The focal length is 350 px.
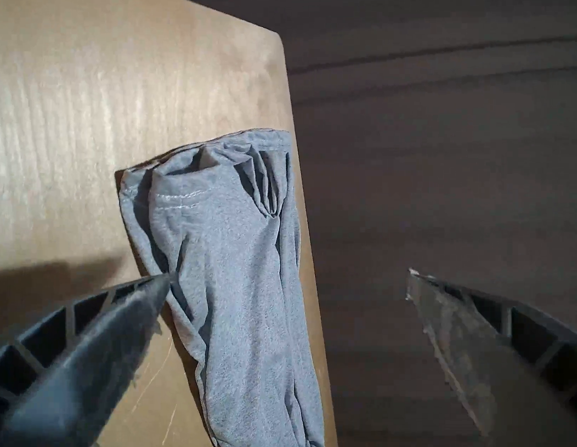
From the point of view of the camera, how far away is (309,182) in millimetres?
1029

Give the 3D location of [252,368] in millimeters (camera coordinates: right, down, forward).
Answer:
(-29, 116, 280)

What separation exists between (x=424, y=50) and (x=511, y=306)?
0.901m

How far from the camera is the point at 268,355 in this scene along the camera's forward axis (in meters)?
0.327

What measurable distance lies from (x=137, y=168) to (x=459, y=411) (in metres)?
1.382

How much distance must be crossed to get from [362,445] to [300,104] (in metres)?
1.314

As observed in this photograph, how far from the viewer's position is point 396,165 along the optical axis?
3.084 ft

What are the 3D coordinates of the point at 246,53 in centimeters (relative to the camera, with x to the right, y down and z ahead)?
(-4.2, -16.5, 31.9)

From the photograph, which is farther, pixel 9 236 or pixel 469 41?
pixel 469 41

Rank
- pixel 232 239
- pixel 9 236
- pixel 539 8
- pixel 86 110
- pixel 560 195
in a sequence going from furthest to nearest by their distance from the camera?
pixel 560 195
pixel 539 8
pixel 232 239
pixel 86 110
pixel 9 236

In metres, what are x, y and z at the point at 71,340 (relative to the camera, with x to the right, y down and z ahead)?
(-0.048, 0.027, 0.074)

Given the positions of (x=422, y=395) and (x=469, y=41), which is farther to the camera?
(x=422, y=395)

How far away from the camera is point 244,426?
25.4 centimetres

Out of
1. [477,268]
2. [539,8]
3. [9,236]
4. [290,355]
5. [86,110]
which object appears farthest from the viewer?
[477,268]

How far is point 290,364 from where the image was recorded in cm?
37.9

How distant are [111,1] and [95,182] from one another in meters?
0.099

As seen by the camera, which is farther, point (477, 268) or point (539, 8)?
point (477, 268)

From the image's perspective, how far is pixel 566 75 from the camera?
730 millimetres

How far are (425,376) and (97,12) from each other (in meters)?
1.298

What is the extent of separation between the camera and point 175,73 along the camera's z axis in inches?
8.53

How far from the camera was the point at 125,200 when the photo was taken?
17.5 centimetres

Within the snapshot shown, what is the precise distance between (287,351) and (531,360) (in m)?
0.318

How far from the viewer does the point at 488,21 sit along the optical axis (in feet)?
2.395
